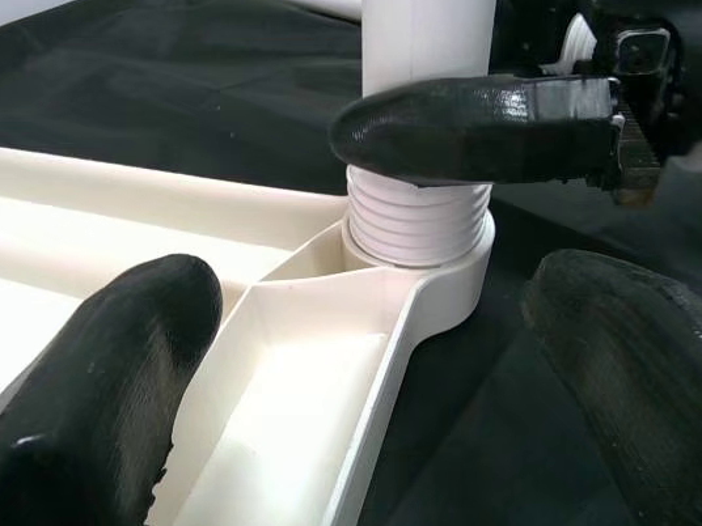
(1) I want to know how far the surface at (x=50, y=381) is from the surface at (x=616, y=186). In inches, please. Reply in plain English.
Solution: A string stretched from the surface at (x=50, y=381) to the surface at (x=616, y=186) would measure 5.5 inches.
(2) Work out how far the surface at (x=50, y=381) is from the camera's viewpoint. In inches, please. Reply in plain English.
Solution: The estimated depth of the surface at (x=50, y=381) from the camera is 2.3 inches.
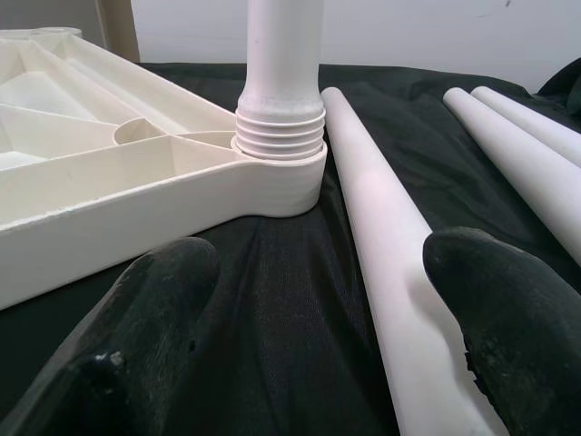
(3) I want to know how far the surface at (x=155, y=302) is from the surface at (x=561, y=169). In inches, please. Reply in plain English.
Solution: A string stretched from the surface at (x=155, y=302) to the surface at (x=561, y=169) would measure 8.6 inches.
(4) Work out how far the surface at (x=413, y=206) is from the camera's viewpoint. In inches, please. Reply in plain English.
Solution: The estimated depth of the surface at (x=413, y=206) from the camera is 6.3 inches.
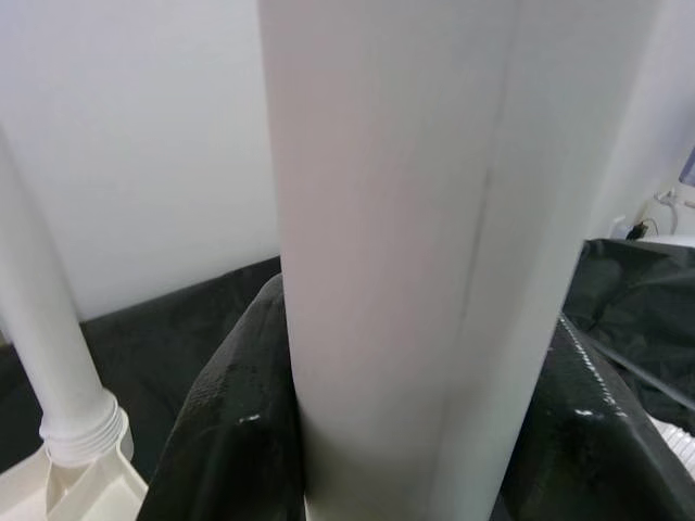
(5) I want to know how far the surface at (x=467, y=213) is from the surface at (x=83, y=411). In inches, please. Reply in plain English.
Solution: A string stretched from the surface at (x=467, y=213) to the surface at (x=83, y=411) would measure 14.9 inches.
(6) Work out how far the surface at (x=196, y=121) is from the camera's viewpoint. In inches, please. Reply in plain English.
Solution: The estimated depth of the surface at (x=196, y=121) from the camera is 19.1 inches.
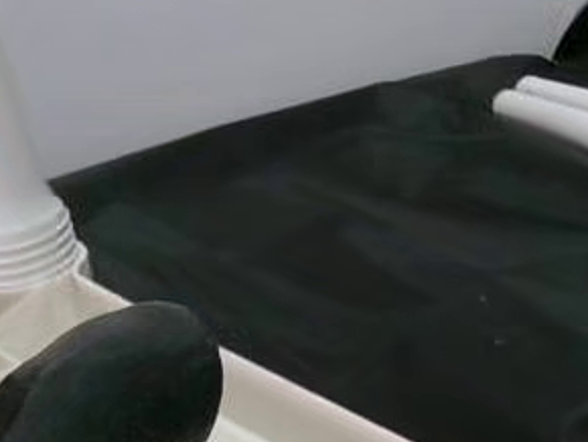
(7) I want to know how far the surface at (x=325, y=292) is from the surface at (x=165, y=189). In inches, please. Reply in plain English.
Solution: A string stretched from the surface at (x=325, y=292) to the surface at (x=165, y=189) would measure 7.8 inches.
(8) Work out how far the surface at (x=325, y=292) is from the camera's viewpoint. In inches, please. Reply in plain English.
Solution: The estimated depth of the surface at (x=325, y=292) from the camera is 18.3 inches.
